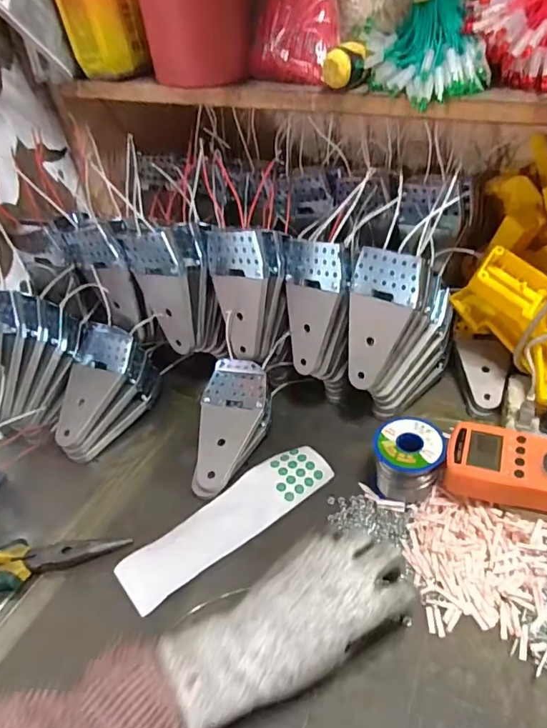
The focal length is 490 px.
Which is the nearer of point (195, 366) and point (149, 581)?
point (149, 581)

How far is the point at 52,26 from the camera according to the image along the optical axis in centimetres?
51.4

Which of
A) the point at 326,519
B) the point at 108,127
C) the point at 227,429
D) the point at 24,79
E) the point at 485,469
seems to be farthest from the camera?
the point at 108,127

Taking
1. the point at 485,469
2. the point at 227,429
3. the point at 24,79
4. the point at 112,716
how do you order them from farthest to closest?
the point at 24,79
the point at 227,429
the point at 485,469
the point at 112,716

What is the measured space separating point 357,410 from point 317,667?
31.9 centimetres

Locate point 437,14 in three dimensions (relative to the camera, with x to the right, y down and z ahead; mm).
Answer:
(128, -265, 400)

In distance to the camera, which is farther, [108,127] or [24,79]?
[108,127]

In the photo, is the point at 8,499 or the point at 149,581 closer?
the point at 149,581

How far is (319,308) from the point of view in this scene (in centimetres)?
50.6

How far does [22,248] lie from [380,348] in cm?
40.0

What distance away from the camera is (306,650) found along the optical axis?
290 mm

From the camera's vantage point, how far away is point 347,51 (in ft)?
1.397

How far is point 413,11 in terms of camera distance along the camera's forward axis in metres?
0.405

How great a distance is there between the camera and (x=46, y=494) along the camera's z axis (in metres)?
0.547

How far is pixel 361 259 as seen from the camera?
483mm

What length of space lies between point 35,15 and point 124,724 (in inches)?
22.84

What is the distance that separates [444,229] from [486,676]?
1.403 ft

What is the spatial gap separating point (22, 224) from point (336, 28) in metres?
0.367

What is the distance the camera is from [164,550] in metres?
0.448

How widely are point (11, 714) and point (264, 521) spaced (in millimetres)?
244

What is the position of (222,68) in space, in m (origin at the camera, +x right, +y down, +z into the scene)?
(-0.046, -0.271, 0.494)

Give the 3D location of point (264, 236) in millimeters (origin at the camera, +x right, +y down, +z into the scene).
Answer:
(-8, -124, 504)

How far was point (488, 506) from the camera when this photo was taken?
42.6 centimetres
